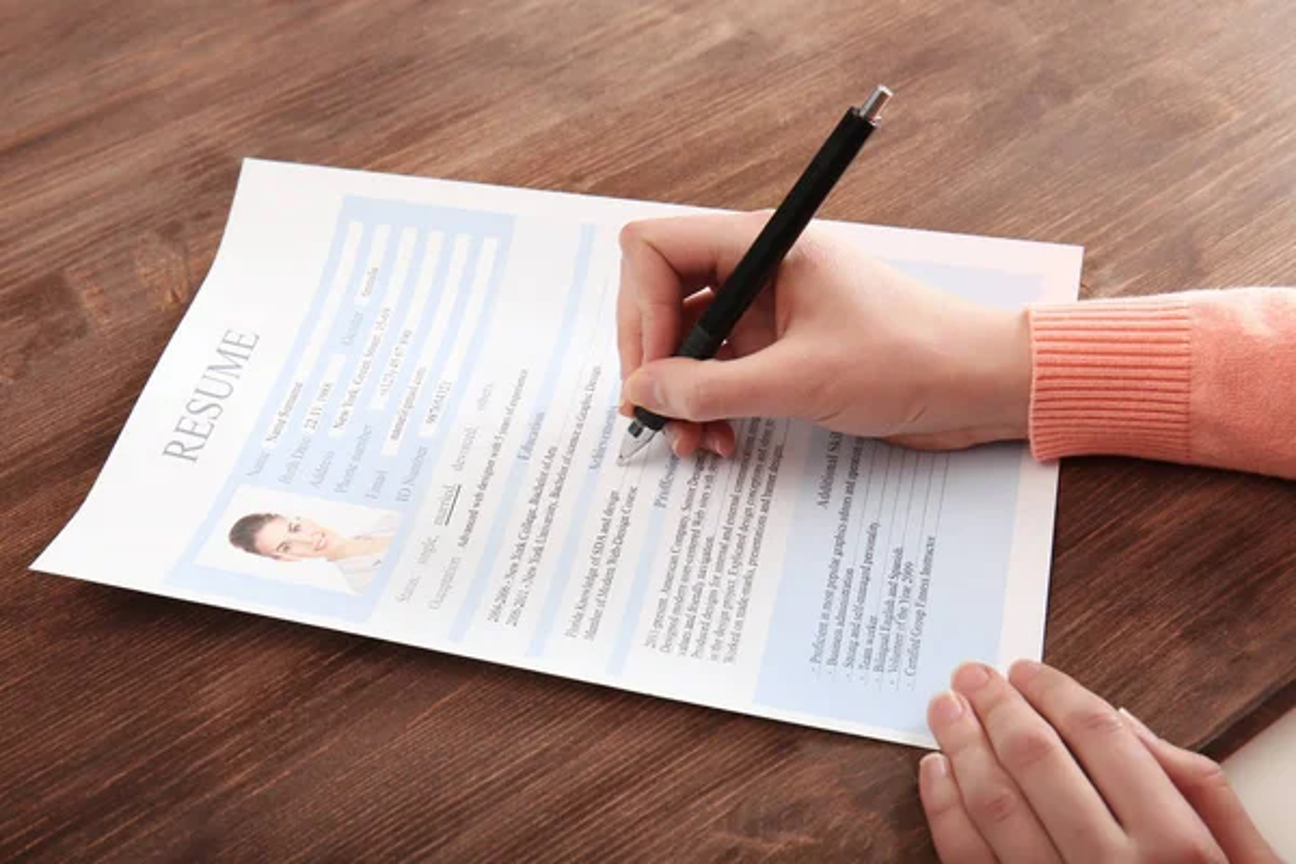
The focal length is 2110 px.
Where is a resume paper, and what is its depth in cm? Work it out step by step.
Location: (510, 489)
Edge pixels: (147, 385), (1046, 575)
Span in pixels = sqrt((1046 - 147)^2 + (575 - 385)^2) = 919 px
Physical span ≈ 27.5 cm
Distance from the camera = focal length * physical span / span in pixels = 2110 * 27.5 / 919 = 63.1 cm
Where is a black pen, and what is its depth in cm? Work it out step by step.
Location: (765, 251)
Edge pixels: (618, 463), (882, 87)
Span in pixels = sqrt((882 - 618)^2 + (463 - 87)^2) = 459 px
Physical span ≈ 13.2 cm
Distance from the camera = focal length * physical span / span in pixels = 2110 * 13.2 / 459 = 60.7 cm
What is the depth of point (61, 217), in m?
0.717
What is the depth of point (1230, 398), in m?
0.610
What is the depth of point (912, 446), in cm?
63.2
